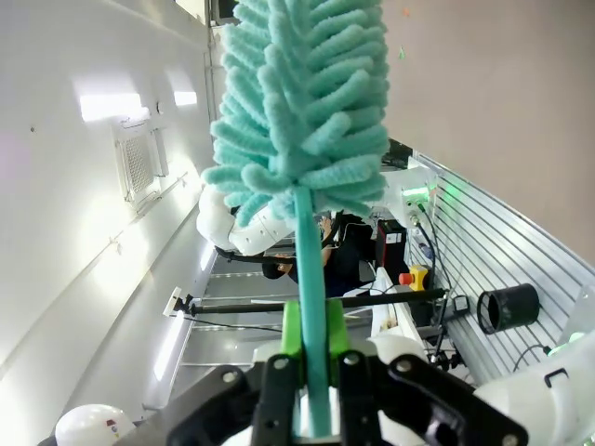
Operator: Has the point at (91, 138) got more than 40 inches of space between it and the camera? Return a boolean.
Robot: true
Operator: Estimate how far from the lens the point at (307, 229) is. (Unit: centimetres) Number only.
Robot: 14
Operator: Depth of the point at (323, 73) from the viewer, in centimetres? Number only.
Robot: 13
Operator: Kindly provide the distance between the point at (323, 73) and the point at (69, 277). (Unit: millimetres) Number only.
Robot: 2335
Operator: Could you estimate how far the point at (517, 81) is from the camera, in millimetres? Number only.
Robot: 329
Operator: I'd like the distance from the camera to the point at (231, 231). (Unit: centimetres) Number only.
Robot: 100
